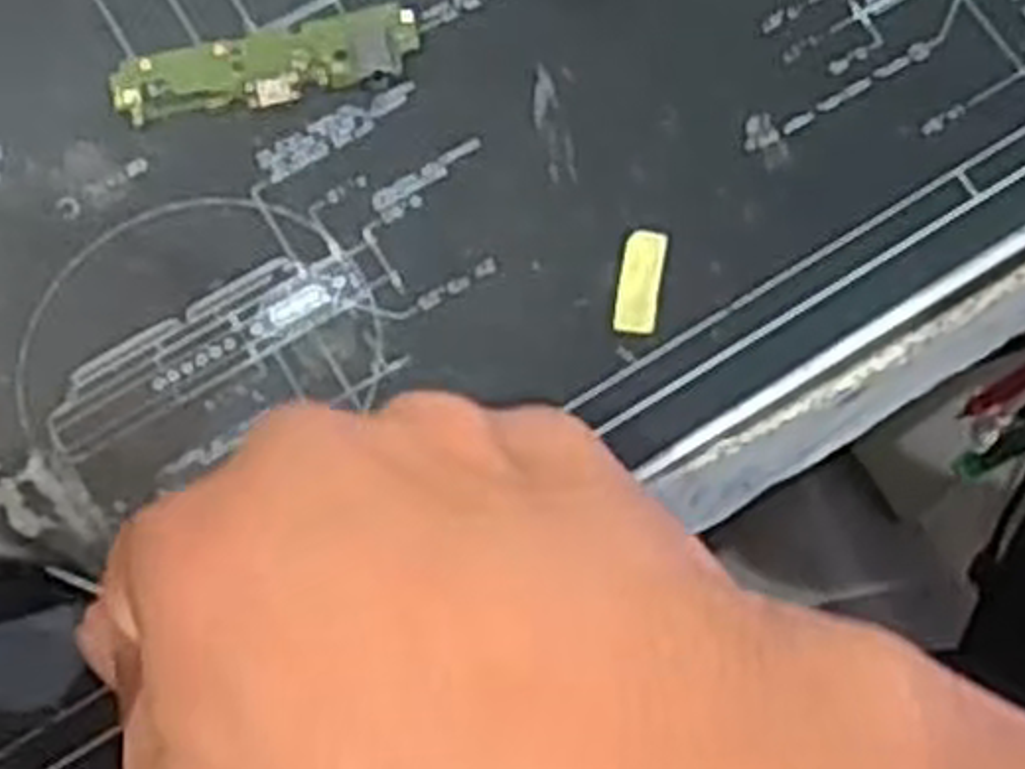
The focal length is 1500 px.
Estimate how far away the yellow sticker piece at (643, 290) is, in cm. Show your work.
Edge pixels: (648, 230), (631, 336)
True size: about 2.3 cm
Apparent size = sqrt((648 - 631)^2 + (336 - 230)^2) = 107 px
Distance from the camera = focal length * true size / apparent size = 1500 * 2.3 / 107 = 32.2 cm
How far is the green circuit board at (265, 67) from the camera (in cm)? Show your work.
Edge pixels: (111, 103), (420, 35)
True size: about 6.9 cm
Apparent size = sqrt((420 - 111)^2 + (103 - 35)^2) = 316 px
Distance from the camera = focal length * true size / apparent size = 1500 * 6.9 / 316 = 32.8 cm
